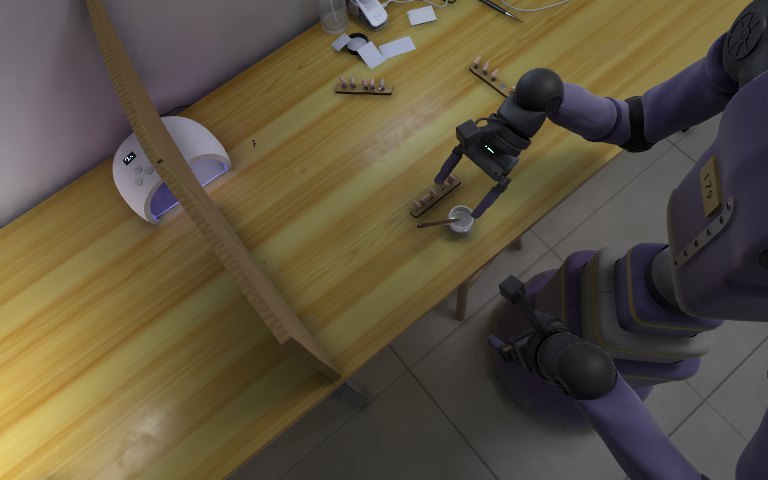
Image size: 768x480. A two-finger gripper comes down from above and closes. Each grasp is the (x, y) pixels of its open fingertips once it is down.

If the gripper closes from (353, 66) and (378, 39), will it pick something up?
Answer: Yes

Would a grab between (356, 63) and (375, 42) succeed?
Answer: Yes

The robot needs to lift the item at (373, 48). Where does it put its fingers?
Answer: [[355, 61], [375, 42]]

